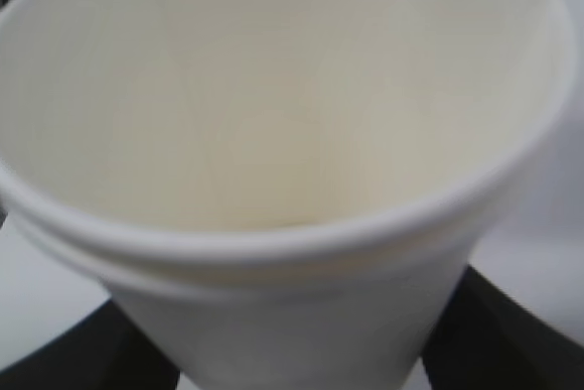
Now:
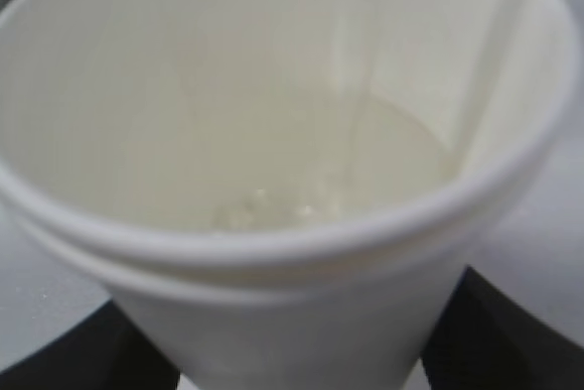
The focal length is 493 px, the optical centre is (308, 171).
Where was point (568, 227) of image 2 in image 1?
hidden
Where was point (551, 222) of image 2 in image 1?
hidden
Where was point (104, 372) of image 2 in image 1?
on the gripper
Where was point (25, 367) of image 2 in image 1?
on the gripper
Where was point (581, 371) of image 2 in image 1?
on the gripper
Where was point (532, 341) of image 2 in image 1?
on the gripper
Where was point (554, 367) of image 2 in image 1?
on the gripper
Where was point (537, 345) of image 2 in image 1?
on the gripper
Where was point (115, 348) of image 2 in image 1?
on the gripper
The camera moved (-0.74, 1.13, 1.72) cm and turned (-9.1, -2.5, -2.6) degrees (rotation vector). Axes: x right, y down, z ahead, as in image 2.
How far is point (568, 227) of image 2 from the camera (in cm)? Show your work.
Match in image 1: hidden, so can't triangulate
Depth ~ 18.3 cm
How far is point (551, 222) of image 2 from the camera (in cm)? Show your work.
Match in image 1: hidden, so can't triangulate
Depth ~ 18.5 cm
